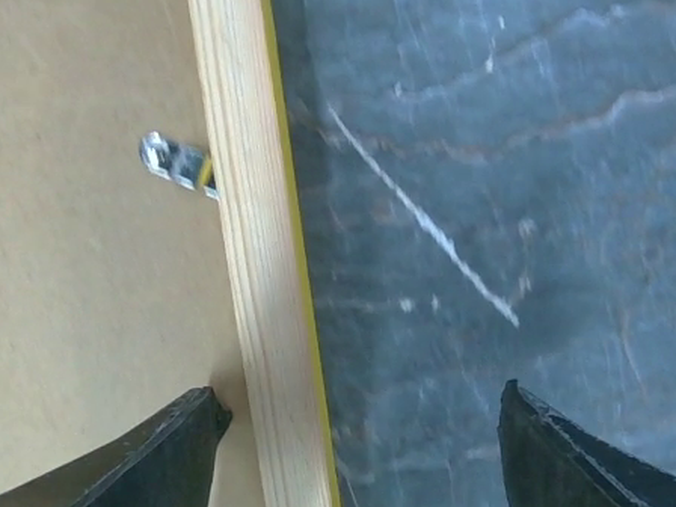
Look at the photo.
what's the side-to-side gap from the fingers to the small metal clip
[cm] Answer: Left by 4.4 cm
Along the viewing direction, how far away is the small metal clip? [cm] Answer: 15.6 cm
